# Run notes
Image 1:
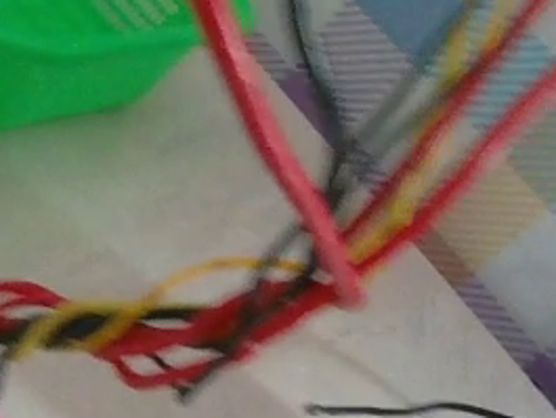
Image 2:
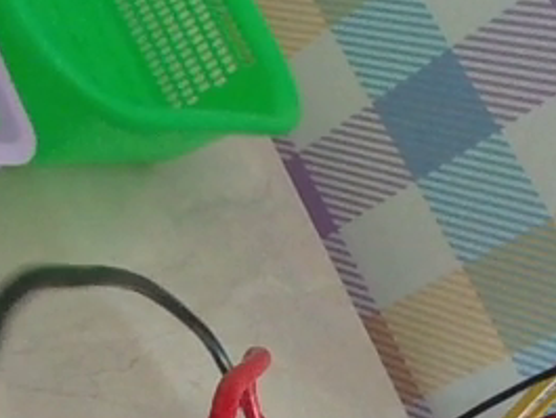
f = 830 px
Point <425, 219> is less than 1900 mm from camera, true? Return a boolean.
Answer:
True
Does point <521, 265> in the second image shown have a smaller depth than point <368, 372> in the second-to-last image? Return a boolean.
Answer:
False
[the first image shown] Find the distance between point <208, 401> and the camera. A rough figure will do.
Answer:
Roughly 423 mm
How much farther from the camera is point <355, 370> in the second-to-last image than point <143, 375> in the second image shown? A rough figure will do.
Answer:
78 mm
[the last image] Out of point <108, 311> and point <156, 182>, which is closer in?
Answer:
Point <108, 311>
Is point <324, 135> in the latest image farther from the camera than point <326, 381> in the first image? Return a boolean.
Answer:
True
